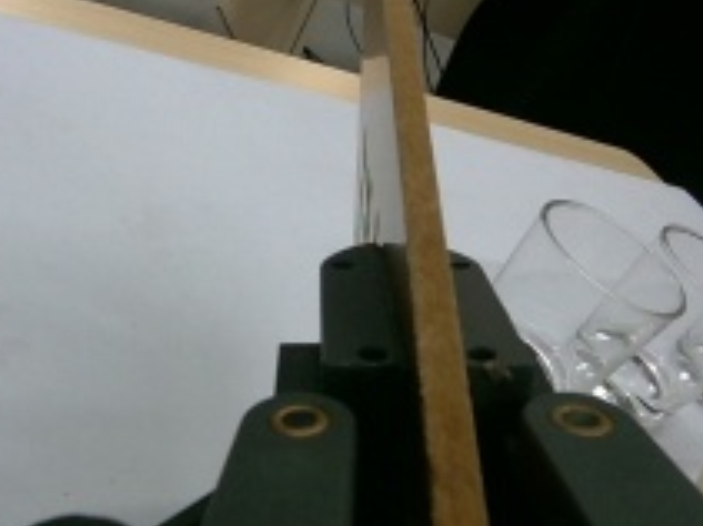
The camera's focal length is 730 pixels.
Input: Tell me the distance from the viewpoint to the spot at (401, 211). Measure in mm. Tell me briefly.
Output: The distance from the camera to the spot at (401, 211) is 88 millimeters.
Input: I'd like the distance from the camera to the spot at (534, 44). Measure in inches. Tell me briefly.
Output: The spot at (534, 44) sits 67 inches from the camera.
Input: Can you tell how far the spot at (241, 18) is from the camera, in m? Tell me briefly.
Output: Measured from the camera, the spot at (241, 18) is 2.15 meters away.
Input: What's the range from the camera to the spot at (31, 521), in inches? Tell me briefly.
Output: The spot at (31, 521) has a depth from the camera of 8 inches.
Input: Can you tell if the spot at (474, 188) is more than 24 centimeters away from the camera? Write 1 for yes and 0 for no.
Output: 1
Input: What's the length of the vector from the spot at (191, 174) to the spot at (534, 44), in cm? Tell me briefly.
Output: The straight-line distance between the spot at (191, 174) and the spot at (534, 44) is 150 centimeters.
